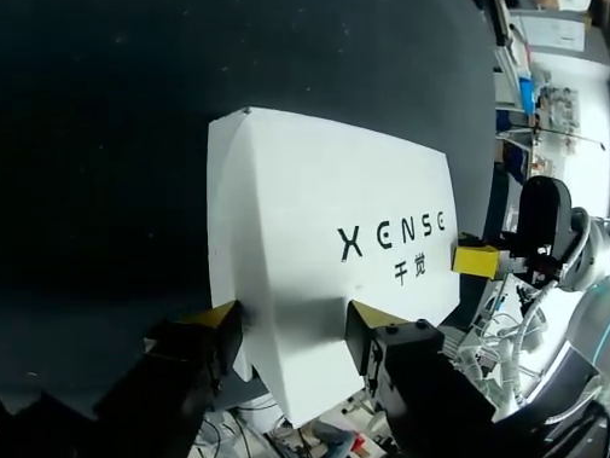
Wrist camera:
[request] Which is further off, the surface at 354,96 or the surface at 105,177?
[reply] the surface at 354,96
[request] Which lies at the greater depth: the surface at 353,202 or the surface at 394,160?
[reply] the surface at 394,160
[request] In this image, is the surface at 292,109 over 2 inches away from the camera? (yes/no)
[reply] yes
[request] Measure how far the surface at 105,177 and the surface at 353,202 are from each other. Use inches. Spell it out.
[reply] five inches
